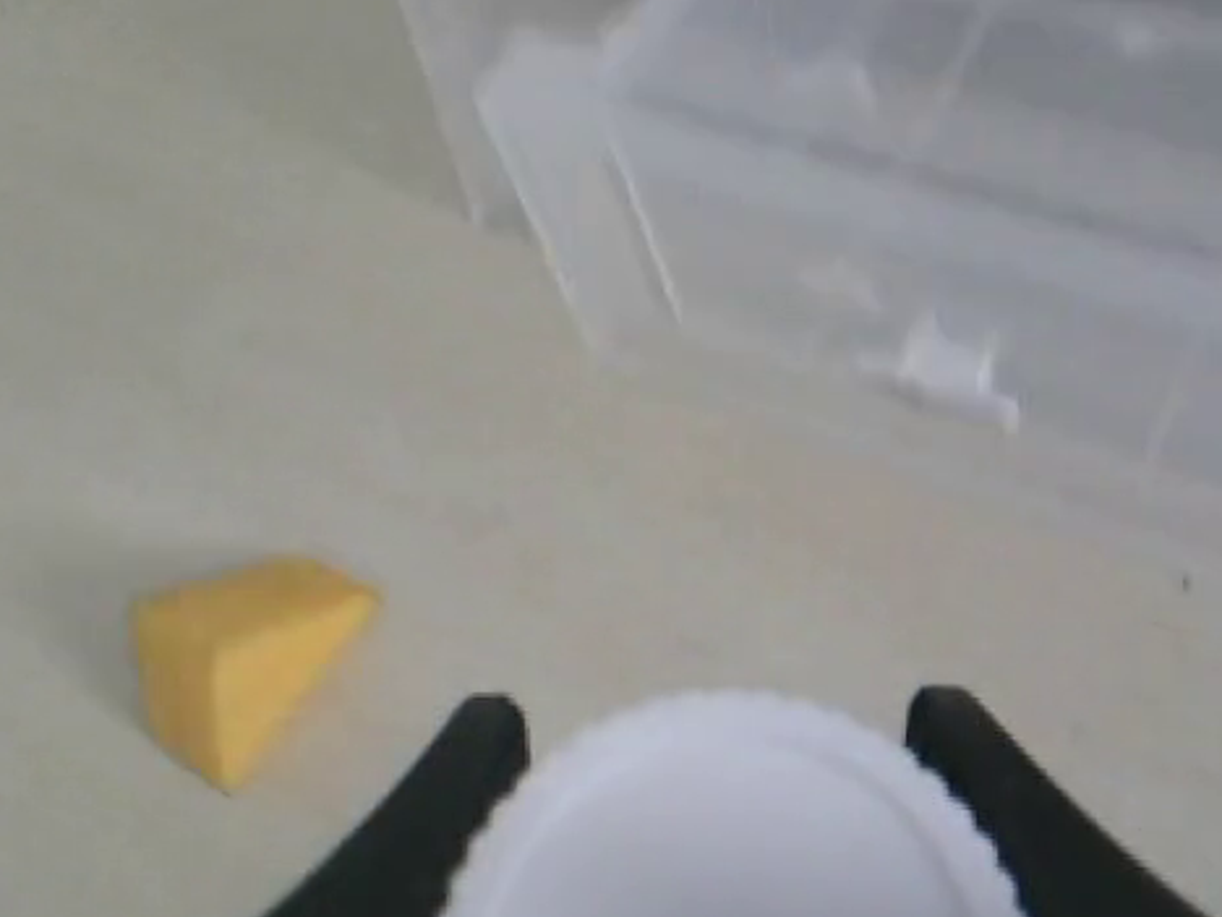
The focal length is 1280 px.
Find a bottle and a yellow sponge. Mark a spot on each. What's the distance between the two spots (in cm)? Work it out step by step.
Bottle: at (735, 913), depth ≈ 7.9 cm
Yellow sponge: at (249, 654), depth ≈ 36.9 cm
Offset across the image ≈ 13.9 cm
Depth offset = 36.9 − 7.9 = 29.0 cm
Total distance = √(offset across the image² + depth offset²) = √(13.9² + 29.0²) = 32.2 cm
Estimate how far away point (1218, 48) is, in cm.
32.2
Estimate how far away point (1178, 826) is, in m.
0.33
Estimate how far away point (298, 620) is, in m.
0.39
